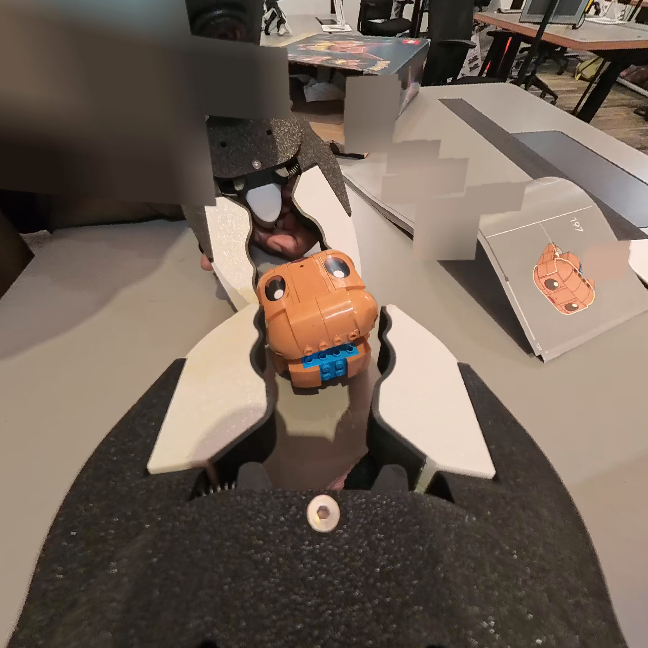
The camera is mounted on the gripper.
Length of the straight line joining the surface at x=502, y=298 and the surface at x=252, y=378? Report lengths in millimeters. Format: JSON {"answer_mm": 228}
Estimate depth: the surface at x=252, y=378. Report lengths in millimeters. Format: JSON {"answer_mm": 84}
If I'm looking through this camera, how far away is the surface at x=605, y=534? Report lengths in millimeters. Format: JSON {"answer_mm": 135}
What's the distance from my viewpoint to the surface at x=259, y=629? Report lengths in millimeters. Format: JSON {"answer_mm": 38}
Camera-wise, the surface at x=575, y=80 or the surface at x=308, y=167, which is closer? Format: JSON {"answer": "surface at x=308, y=167"}
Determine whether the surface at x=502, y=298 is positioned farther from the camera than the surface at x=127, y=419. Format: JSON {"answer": true}
